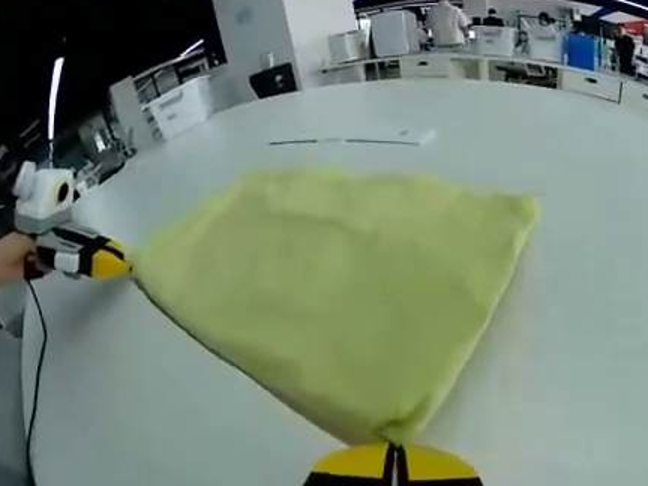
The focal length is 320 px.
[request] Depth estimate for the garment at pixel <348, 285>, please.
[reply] Roughly 19.8 centimetres
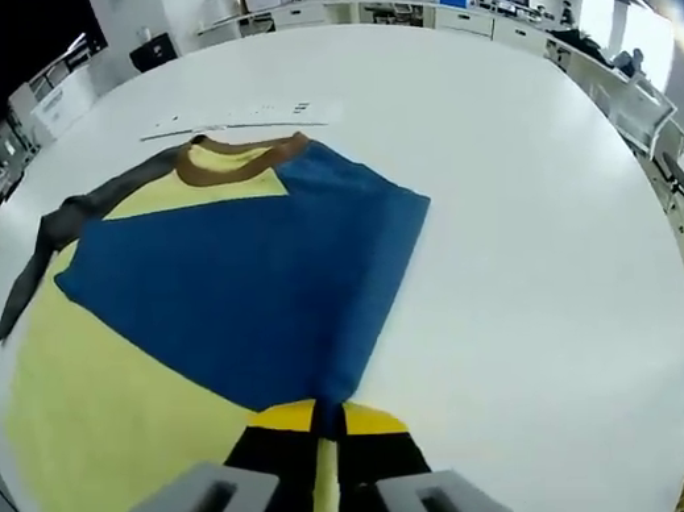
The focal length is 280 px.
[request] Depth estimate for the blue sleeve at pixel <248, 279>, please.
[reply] Roughly 14.4 centimetres
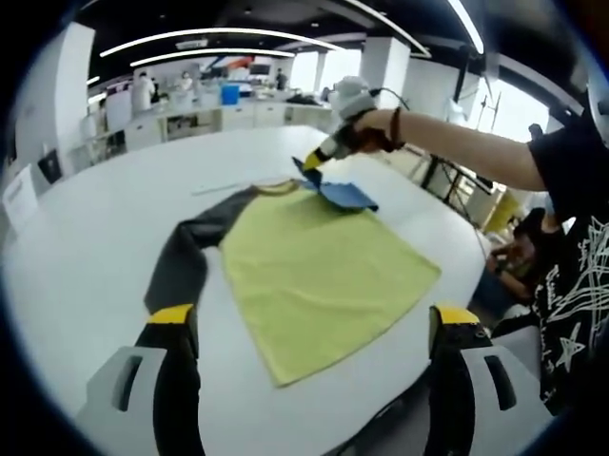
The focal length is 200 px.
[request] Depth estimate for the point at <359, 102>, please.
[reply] Roughly 28.3 centimetres
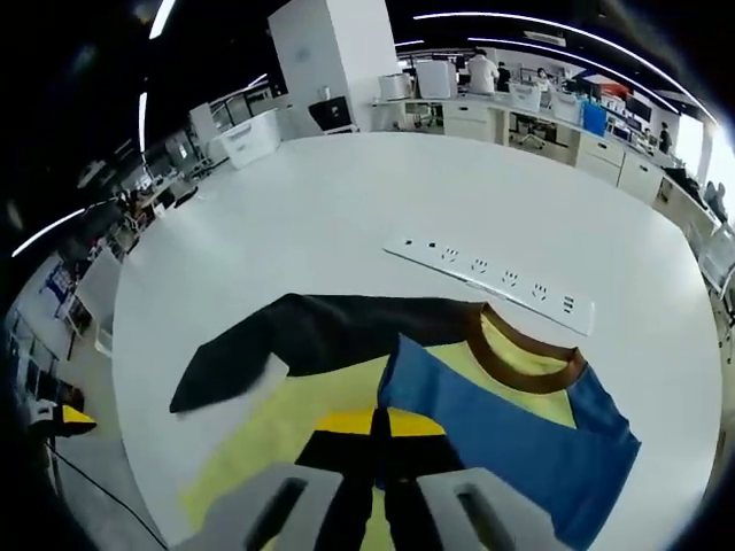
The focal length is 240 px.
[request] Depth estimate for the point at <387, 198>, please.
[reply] Roughly 43.1 centimetres
